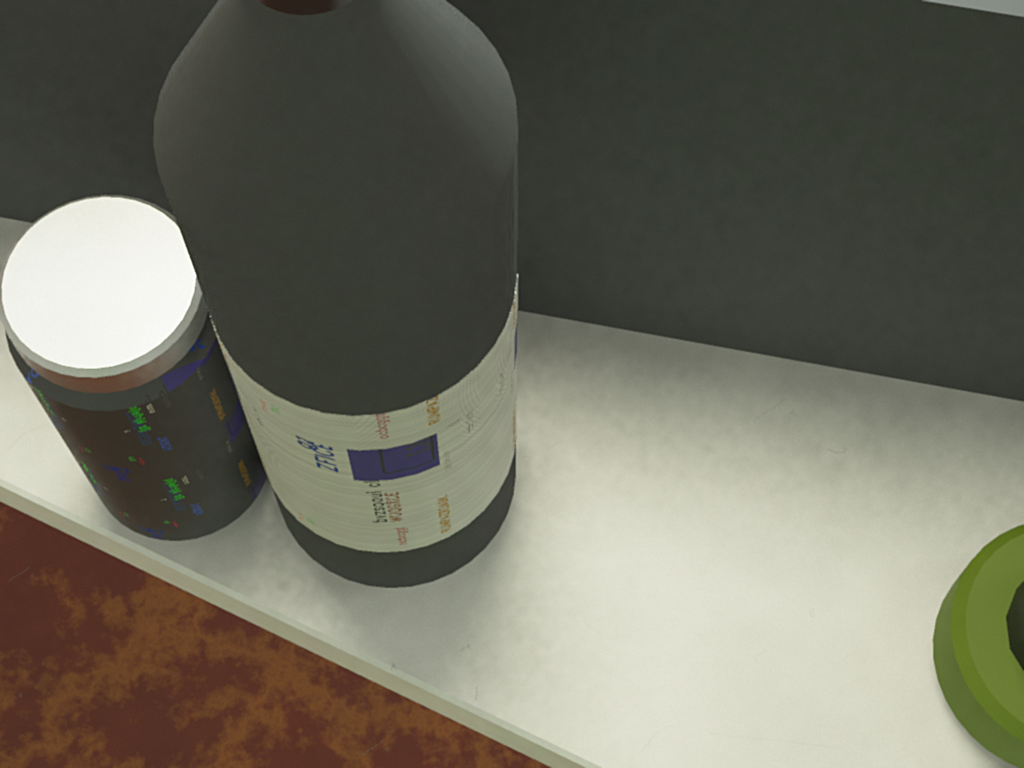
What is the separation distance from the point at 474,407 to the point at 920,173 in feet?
0.501

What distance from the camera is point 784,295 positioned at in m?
0.599

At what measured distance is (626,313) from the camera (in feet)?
2.086

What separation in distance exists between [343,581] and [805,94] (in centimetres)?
24.1

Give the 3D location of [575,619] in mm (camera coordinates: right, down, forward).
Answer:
(22, 83, 602)

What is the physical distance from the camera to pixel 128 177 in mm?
618

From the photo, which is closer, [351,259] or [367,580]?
[351,259]

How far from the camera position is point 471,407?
1.613 ft

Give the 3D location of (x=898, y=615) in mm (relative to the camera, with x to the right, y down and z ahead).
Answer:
(136, 82, 602)

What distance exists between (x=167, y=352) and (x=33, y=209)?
19.5cm

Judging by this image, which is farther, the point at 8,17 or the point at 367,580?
the point at 367,580

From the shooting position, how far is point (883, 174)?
0.519 meters

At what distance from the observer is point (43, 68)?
0.561m

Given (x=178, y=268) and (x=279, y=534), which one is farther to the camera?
(x=279, y=534)

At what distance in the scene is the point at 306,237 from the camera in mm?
387

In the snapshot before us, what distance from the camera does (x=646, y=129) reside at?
0.522 meters

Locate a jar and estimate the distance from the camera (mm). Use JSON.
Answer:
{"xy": [130, 366], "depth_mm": 486}

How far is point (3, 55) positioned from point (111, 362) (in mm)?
136
